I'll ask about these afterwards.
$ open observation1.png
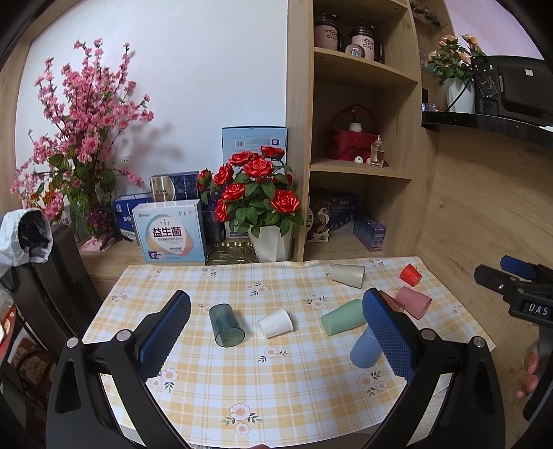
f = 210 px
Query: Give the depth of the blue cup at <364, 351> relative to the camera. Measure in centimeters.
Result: 35.7
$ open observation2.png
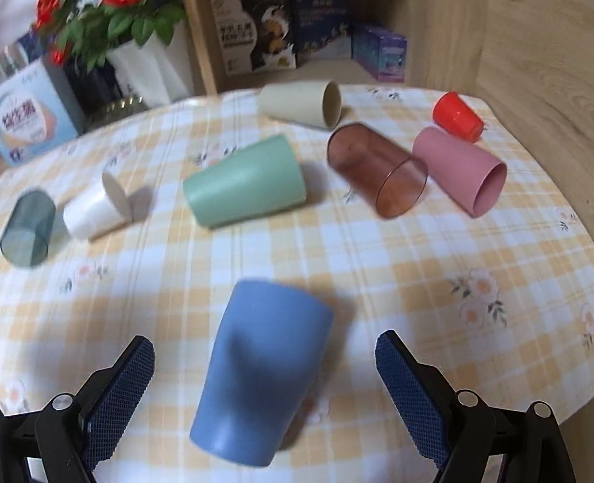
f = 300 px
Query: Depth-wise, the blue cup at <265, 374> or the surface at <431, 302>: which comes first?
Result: blue cup at <265, 374>
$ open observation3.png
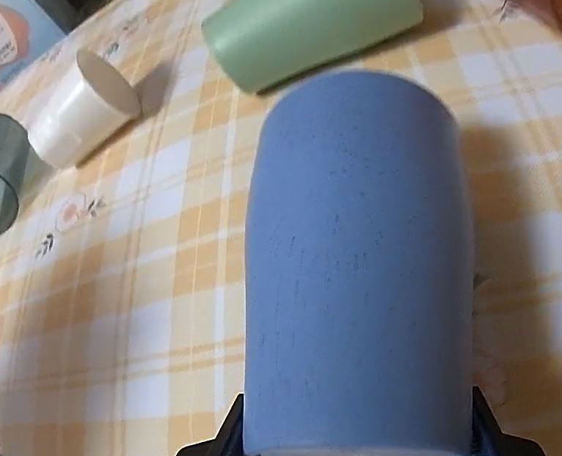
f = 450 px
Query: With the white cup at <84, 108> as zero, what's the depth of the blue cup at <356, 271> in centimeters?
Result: -17.5
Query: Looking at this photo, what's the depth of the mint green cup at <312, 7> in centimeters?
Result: 20.5
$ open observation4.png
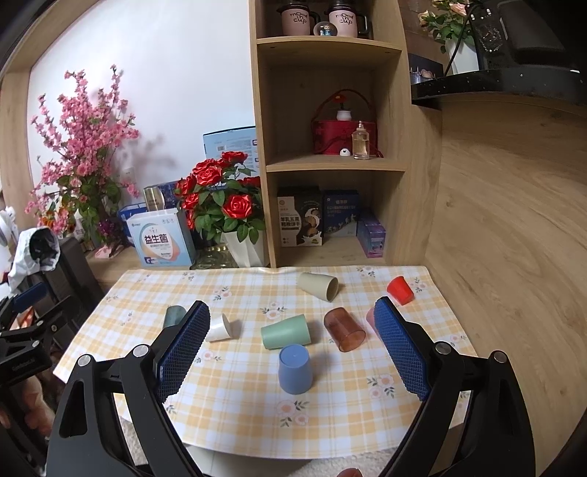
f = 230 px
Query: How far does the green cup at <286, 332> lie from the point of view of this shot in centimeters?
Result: 46.7
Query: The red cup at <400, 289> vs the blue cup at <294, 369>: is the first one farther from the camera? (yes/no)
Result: Yes.
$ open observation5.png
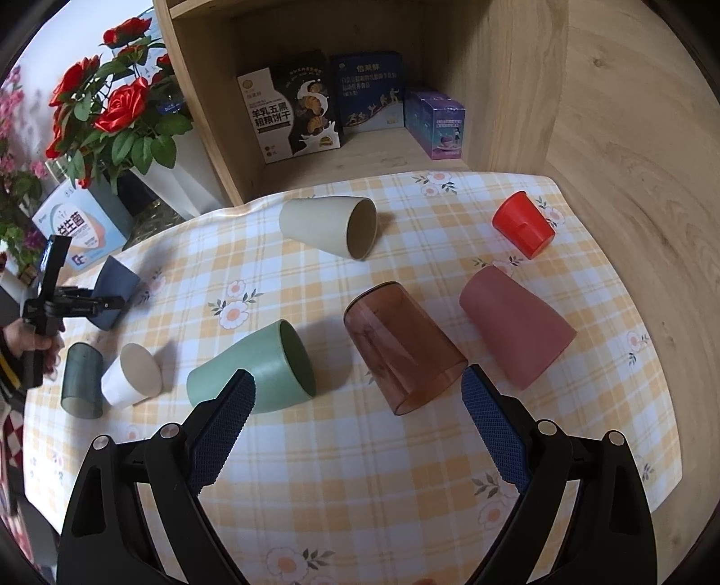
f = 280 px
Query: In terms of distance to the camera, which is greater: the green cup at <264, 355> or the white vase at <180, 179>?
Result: white vase
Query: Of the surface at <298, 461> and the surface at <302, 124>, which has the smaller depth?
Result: surface at <298, 461>
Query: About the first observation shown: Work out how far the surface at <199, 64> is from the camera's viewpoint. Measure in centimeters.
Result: 70.6
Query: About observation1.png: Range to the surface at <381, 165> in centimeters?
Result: 69.0
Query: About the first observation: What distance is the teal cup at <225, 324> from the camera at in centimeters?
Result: 41.8
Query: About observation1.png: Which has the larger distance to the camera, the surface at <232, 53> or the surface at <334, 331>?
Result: surface at <232, 53>
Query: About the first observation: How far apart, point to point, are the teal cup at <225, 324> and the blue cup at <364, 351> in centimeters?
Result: 30.0
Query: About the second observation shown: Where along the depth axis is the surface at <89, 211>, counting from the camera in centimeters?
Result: 25.6
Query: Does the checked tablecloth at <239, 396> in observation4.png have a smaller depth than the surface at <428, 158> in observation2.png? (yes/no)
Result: No.
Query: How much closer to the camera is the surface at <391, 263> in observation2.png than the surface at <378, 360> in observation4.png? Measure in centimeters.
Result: 17.3
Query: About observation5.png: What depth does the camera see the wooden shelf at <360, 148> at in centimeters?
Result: 53.1
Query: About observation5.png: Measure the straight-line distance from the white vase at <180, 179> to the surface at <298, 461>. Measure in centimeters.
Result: 41.2
